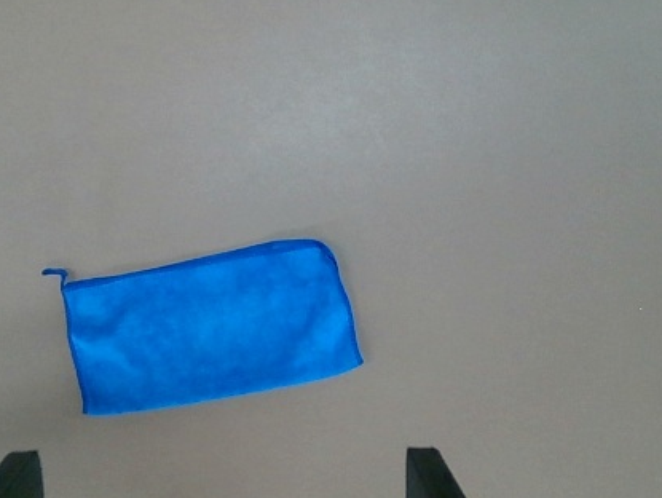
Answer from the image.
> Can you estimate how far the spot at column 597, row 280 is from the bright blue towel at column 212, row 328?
about 409 millimeters
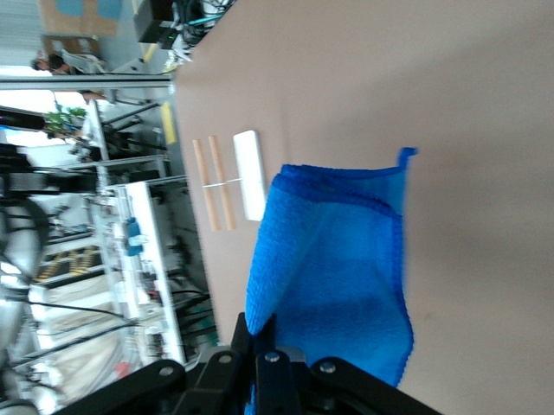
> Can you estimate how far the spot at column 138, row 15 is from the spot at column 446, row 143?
about 1107 millimeters
